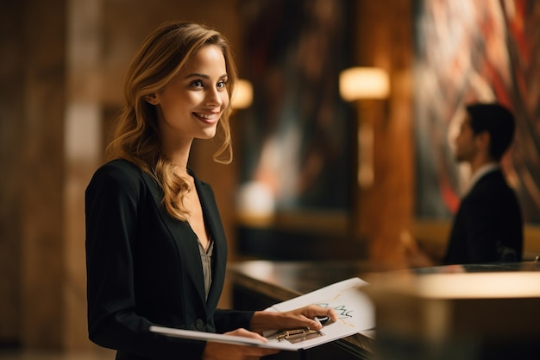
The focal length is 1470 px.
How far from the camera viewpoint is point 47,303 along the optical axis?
2361 centimetres

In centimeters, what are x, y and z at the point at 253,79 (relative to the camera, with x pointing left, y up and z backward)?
(27, 160, -2344)

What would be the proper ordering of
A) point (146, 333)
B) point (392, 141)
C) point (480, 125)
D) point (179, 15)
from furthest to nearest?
1. point (179, 15)
2. point (392, 141)
3. point (480, 125)
4. point (146, 333)

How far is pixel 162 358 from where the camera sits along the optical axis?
168 inches

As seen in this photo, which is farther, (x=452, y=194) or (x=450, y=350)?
(x=452, y=194)

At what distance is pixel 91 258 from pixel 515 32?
7.16m

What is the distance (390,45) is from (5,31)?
37.1 feet

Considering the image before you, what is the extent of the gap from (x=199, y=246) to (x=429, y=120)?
953cm

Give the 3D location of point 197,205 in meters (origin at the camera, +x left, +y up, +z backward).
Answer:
(0.25, -0.09, -5.03)

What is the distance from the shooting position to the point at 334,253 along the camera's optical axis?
17539 millimetres

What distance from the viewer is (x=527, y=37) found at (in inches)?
416

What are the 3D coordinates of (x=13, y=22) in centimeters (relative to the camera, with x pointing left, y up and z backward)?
(447, 273, -2551)

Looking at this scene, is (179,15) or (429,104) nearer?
(429,104)

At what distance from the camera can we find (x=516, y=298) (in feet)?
9.74

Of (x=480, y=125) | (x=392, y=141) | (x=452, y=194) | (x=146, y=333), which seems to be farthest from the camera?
(x=392, y=141)

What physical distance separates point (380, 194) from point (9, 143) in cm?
1100

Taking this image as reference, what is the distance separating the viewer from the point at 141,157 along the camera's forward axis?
473 centimetres

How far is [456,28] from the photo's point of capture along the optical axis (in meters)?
13.0

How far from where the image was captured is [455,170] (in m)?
12.8

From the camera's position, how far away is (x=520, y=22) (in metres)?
10.8

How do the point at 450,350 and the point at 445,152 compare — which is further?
the point at 445,152

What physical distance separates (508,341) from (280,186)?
59.2ft

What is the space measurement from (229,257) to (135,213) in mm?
20172
